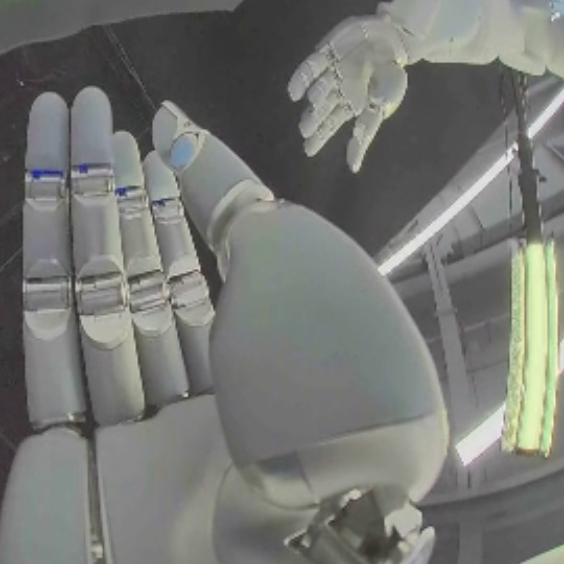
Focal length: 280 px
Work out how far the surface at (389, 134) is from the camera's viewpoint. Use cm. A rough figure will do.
101 cm
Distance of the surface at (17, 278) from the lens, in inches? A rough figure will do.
18 in
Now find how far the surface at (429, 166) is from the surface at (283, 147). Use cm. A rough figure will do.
69 cm
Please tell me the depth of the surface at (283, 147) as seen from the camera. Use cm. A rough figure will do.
95 cm
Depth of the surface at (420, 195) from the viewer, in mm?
1193 mm
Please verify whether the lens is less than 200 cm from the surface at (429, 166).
yep
